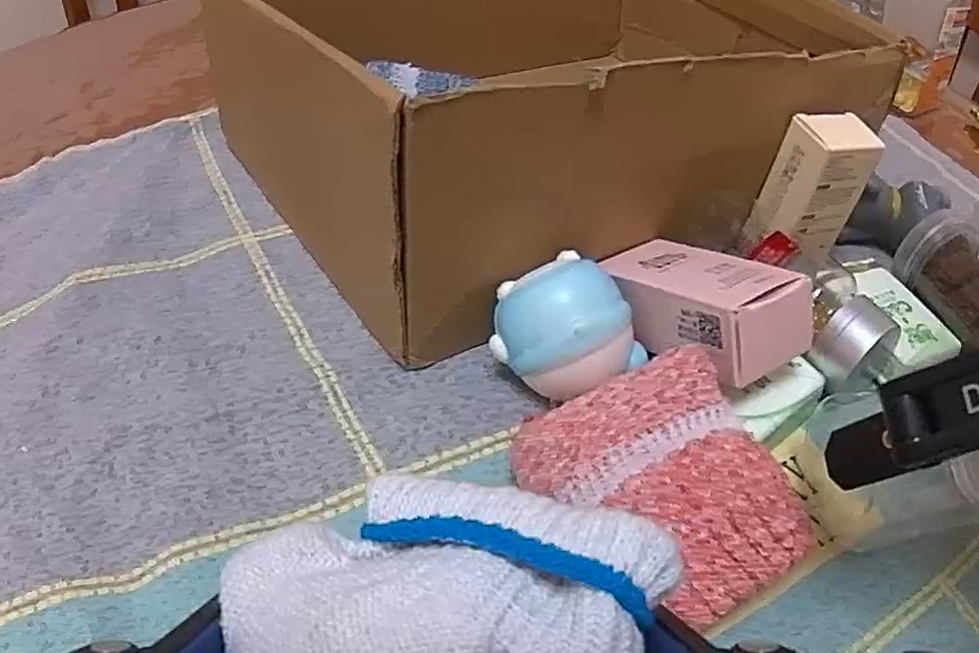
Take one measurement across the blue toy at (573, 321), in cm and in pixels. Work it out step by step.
Actual size ≈ 4.6 cm
Endpoints: (499, 359), (622, 297)
Size in the image = √((622 − 499)² + (359 − 297)²) = 138 px
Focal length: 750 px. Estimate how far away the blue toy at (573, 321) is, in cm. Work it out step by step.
Depth = focal length × actual size / size in the image = 750 × 4.6 / 138 = 25.0 cm
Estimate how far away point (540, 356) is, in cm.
23.8
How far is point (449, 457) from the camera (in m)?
0.25
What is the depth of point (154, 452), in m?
0.24
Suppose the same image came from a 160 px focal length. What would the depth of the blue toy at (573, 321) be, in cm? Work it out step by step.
Depth = focal length × actual size / size in the image = 160 × 4.6 / 138 = 5.3 cm
